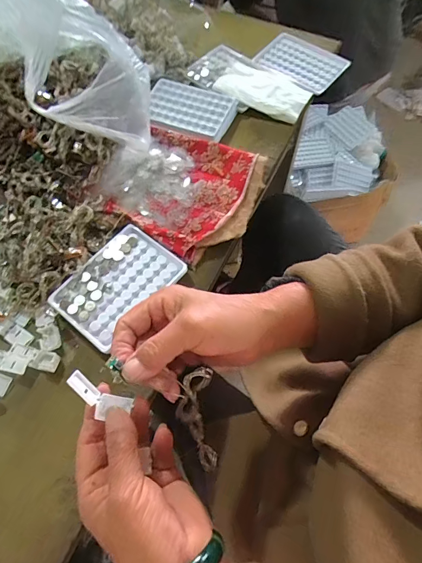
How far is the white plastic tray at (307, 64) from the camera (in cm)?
57.0
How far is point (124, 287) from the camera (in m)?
0.397
